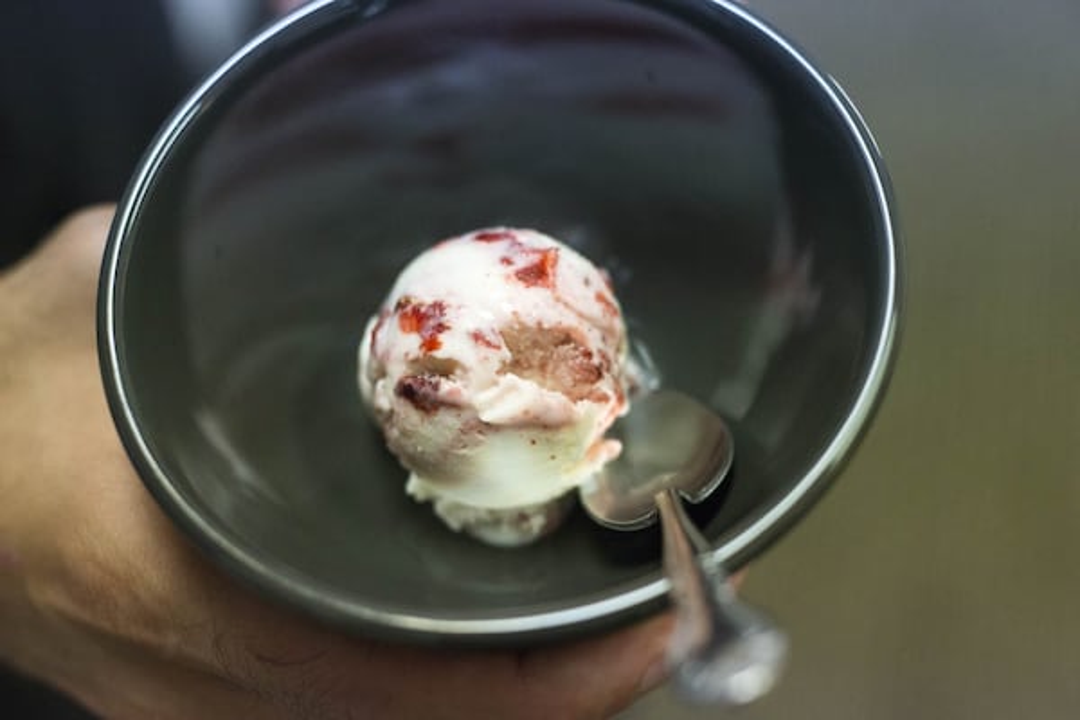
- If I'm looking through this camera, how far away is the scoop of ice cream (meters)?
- 0.33m.
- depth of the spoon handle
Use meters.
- 0.26m.
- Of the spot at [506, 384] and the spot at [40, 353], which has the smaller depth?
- The spot at [506, 384].
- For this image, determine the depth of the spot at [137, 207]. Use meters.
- 0.33m.
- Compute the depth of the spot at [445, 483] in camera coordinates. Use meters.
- 0.34m.
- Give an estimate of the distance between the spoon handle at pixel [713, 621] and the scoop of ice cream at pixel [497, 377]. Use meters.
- 0.09m.
